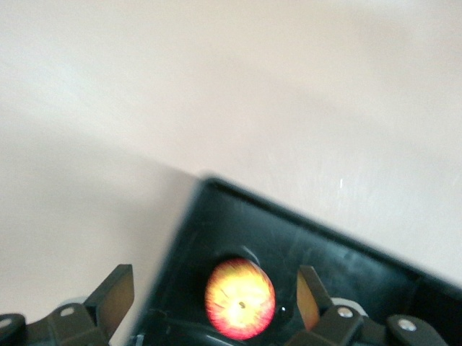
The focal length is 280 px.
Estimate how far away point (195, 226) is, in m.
0.32
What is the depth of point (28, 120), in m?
0.31
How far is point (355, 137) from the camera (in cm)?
33.5
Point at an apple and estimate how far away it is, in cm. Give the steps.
Pixel: (240, 290)
Edge pixels: (205, 299), (274, 299)
Span in pixels = 274 - 205 = 69 px
Actual span ≈ 6.7 cm
Distance from the camera = focal length · actual span / span in pixels = 280 · 6.7 / 69 = 27.2 cm
